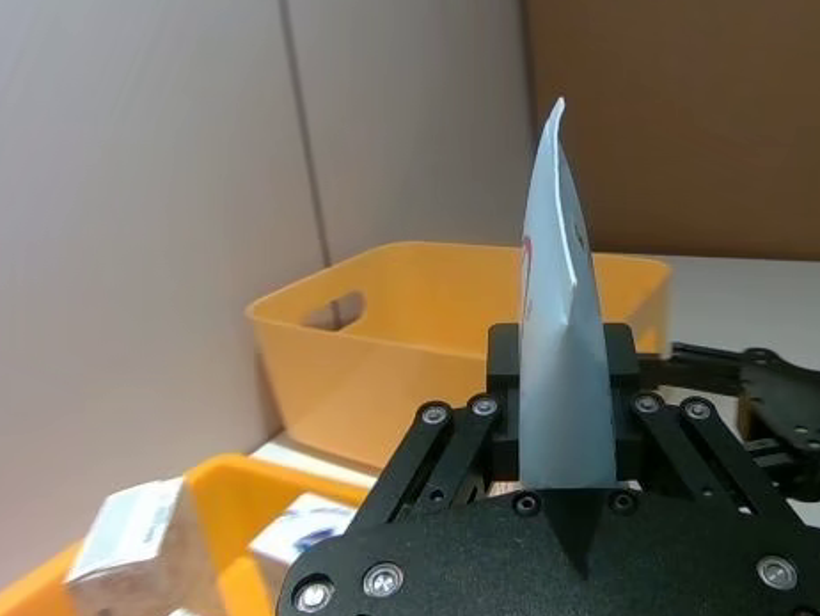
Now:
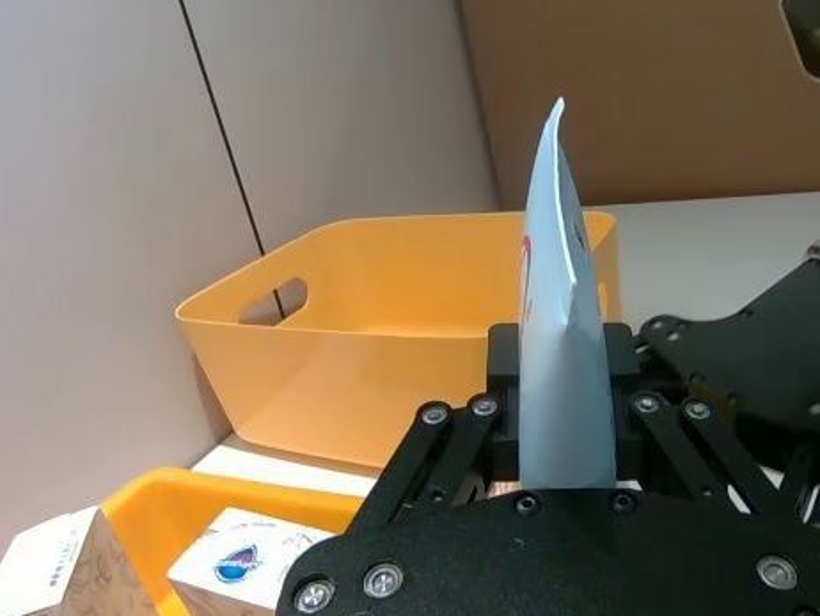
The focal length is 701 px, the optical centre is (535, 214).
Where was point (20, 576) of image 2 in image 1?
[116, 529]
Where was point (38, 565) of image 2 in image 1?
[132, 522]
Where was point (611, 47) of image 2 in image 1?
[670, 103]
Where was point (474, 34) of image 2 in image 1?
[539, 78]
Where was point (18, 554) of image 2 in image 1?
[113, 511]
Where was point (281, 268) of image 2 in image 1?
[342, 281]
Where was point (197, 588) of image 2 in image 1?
[278, 561]
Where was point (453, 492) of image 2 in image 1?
on the gripper
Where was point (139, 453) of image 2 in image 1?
[199, 439]
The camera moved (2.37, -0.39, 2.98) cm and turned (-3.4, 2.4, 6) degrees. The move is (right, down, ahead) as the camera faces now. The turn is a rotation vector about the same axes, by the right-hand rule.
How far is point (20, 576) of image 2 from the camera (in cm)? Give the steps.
Same point in image 1: (116, 529)
Lens distortion: small
Without the rotation = (116, 529) rotated by (3.4, -2.4, -6) degrees = (120, 530)
Shift in x = 120 − 20 = 100 px
Pixels from centre = 120 − 535 = -415 px
Depth = (focal length × move right − pixels from centre × move ahead) ÷ shift = (701 × 2.37 − (-415) × 2.98) ÷ 100 = (1661.37 − (-1236.7)) ÷ 100 = 2898.07 ÷ 100 = 29.0 cm
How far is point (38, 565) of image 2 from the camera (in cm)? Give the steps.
Same point in image 1: (132, 522)
Lens distortion: small
Without the rotation = (132, 522) rotated by (3.4, -2.4, -6) degrees = (136, 522)
Shift in x = 136 − 38 = 98 px
Pixels from centre = 136 − 535 = -399 px
Depth = (focal length × move right − pixels from centre × move ahead) ÷ shift = (701 × 2.37 − (-399) × 2.98) ÷ 98 = (1661.37 − (-1189.02)) ÷ 98 = 2850.39 ÷ 98 = 29.1 cm
